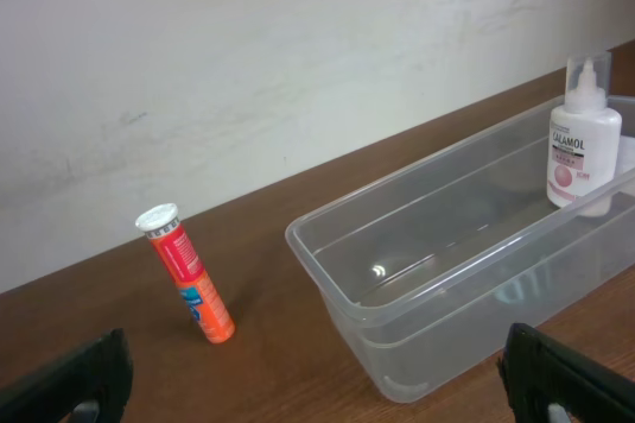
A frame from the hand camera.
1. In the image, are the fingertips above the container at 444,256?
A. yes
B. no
B. no
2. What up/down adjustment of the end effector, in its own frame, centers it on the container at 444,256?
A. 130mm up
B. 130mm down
B. 130mm down
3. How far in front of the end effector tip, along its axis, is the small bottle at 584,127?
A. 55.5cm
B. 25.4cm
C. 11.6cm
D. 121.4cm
B. 25.4cm
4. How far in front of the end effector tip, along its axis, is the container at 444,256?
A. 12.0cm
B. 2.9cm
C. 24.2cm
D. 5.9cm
C. 24.2cm
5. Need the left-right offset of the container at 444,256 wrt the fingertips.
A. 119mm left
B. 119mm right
B. 119mm right
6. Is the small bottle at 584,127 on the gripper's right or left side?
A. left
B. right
B. right
